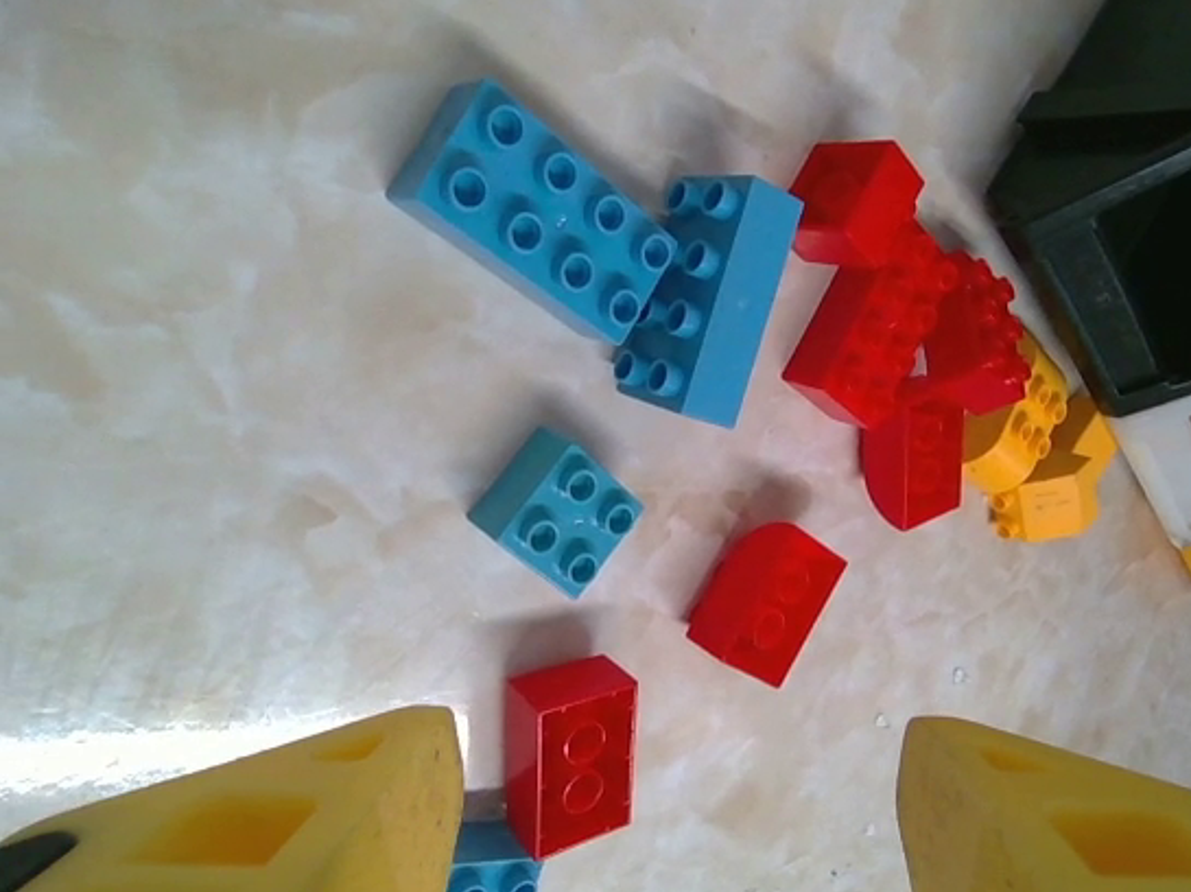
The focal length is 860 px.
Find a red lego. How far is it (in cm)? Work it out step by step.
Position in the image: (571, 753)
Edges: (570, 663), (570, 849)
Apparent size = 849 - 663 = 186 px
True size ≈ 5.3 cm
Depth = focal length · true size / apparent size = 860 · 5.3 / 186 = 24.5 cm
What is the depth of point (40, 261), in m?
0.16
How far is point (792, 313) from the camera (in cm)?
27.8
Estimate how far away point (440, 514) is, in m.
0.22
